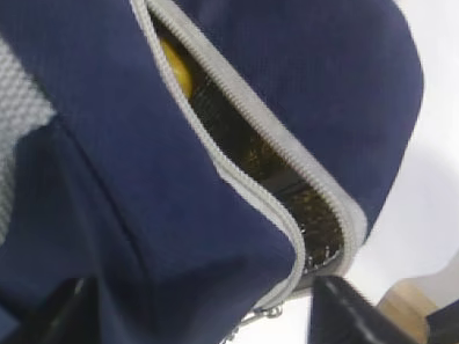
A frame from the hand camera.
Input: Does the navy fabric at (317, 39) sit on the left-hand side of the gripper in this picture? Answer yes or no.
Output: No
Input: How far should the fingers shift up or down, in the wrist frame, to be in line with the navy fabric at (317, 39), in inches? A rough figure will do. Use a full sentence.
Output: In the end effector frame, the vertical misalignment between the approach axis and the navy fabric at (317, 39) is 2 inches up.
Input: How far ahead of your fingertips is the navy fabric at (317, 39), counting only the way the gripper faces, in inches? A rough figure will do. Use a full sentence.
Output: The gripper's remaining advance to be level with the navy fabric at (317, 39) is 3 inches.
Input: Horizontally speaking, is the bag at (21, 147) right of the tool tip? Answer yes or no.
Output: No
